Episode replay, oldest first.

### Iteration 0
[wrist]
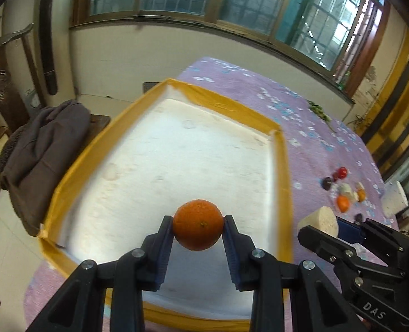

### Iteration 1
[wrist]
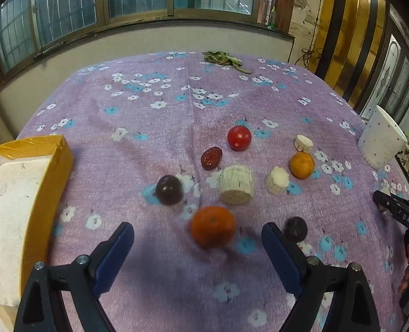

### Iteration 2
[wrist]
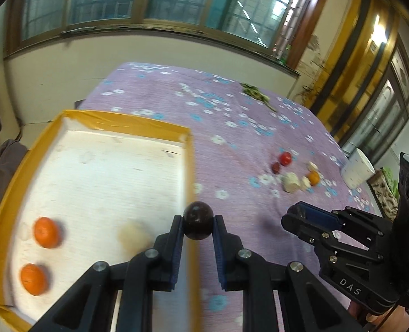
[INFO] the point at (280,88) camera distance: 133 cm
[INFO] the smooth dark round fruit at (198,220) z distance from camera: 11 cm
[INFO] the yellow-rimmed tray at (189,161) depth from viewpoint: 23 cm
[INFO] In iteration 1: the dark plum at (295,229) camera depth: 13 cm
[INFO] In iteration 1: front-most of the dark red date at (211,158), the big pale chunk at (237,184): the big pale chunk
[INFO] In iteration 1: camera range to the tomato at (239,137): 19 cm
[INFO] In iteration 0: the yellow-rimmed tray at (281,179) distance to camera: 23 cm
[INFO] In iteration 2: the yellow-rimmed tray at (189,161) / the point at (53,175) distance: 20 cm
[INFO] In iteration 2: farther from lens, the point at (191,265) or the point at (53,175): the point at (53,175)
